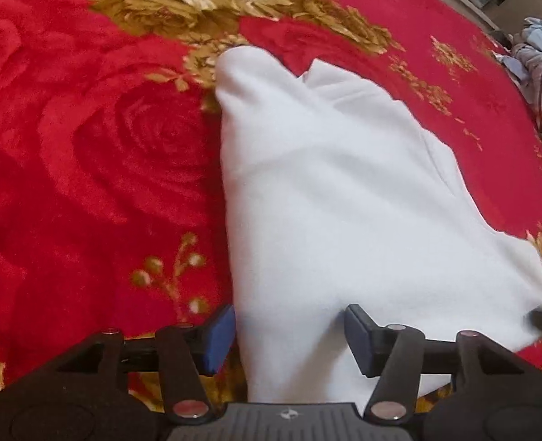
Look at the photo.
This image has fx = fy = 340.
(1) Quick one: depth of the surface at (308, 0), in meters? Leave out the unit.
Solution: 0.480
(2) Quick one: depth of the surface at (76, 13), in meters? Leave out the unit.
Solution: 0.261
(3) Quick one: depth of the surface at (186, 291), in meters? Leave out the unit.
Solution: 0.187
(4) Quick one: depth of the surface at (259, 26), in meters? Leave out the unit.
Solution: 0.370
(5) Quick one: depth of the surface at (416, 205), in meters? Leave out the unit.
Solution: 0.225
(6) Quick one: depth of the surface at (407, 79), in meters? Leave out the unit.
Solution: 0.468
